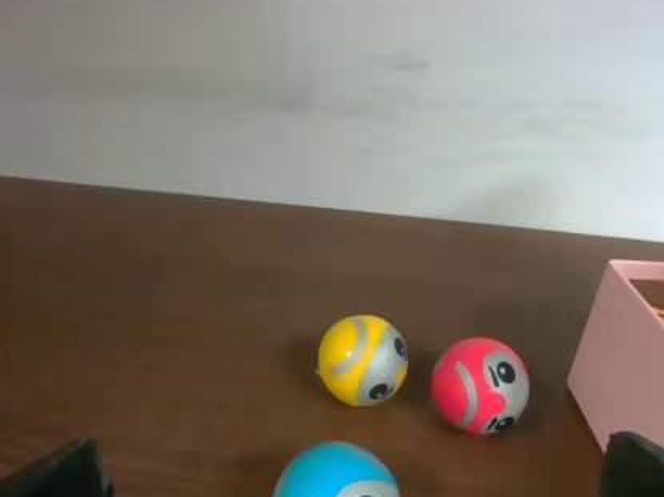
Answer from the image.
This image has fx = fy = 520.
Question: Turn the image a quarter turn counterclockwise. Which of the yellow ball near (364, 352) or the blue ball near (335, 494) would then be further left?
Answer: The yellow ball

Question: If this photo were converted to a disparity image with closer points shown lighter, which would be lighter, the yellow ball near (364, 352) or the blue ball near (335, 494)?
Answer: The blue ball

